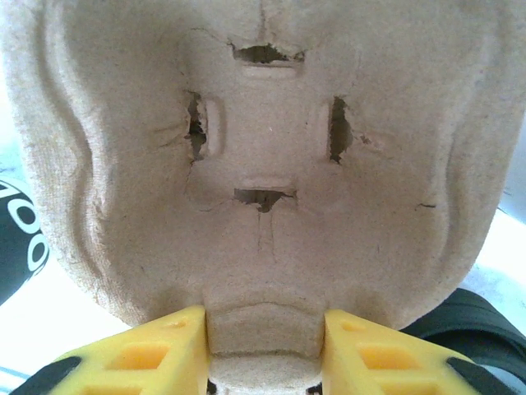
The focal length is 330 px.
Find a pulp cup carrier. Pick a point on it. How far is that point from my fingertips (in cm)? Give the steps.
Where the fingertips would meet: pixel (264, 323), depth ≈ 9.3 cm
Pulp cup carrier: pixel (263, 164), depth ≈ 9.9 cm
Forward = object depth - fingertip depth = 9.9 - 9.3 = 0.6 cm
Right of the fingertips ≈ 0.0 cm
Down from the fingertips ≈ -4.6 cm
Distance = √(forward² + right² + down²) = √(0.6² + 0.0² + (-4.6)²) = 4.6 cm
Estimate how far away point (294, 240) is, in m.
0.095
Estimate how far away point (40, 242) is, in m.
0.175
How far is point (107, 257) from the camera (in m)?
0.080
